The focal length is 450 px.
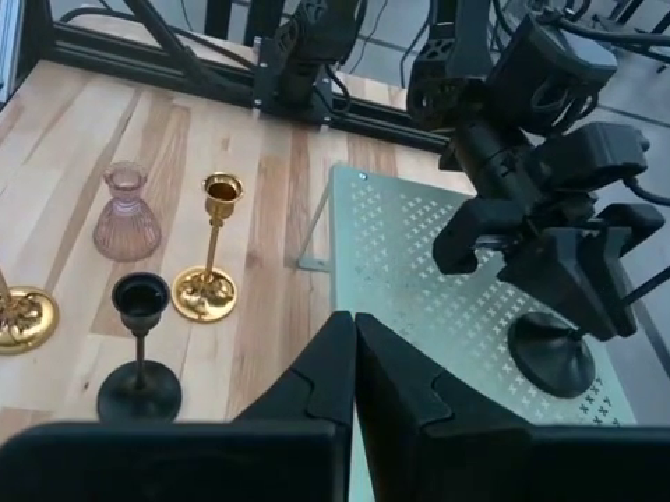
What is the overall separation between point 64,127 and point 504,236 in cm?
53.6

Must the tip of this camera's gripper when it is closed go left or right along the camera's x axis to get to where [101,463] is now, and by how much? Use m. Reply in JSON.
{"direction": "left", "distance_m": 0.023}

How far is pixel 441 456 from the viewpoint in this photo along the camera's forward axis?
5.2 centimetres

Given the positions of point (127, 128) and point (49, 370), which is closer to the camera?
point (49, 370)

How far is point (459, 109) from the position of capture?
38.4 cm

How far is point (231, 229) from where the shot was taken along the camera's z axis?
53.6 centimetres

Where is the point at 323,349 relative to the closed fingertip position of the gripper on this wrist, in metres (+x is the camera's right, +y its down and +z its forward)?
(-0.007, -0.002, -0.027)

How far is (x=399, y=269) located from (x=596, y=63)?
0.638ft

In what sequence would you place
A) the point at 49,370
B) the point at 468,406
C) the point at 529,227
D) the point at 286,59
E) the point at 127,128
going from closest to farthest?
1. the point at 468,406
2. the point at 529,227
3. the point at 49,370
4. the point at 127,128
5. the point at 286,59

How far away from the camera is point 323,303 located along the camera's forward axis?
0.511 metres

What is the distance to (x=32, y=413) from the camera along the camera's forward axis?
35.2 cm

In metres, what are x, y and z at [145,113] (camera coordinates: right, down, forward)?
(-0.263, -0.191, 0.615)

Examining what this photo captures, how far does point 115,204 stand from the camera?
436mm

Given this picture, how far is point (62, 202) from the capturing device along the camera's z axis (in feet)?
1.586

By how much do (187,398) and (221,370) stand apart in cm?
4.0

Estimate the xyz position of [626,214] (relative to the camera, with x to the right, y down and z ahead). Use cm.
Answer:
(20.4, -2.6, 32.9)

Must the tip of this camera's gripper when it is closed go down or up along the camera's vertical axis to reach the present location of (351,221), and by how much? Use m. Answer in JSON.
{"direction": "up", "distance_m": 0.044}

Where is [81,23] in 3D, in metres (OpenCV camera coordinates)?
(-0.388, -0.350, 0.672)

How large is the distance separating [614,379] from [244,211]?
0.413m

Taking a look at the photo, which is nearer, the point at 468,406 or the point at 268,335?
the point at 468,406

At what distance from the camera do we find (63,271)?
1.426 ft

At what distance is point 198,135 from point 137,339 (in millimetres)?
392

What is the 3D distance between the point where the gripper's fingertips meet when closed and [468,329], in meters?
0.263

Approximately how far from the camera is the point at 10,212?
45.6cm

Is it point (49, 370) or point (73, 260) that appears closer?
point (49, 370)

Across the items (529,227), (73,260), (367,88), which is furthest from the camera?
(367,88)

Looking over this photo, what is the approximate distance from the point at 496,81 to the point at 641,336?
6.887ft
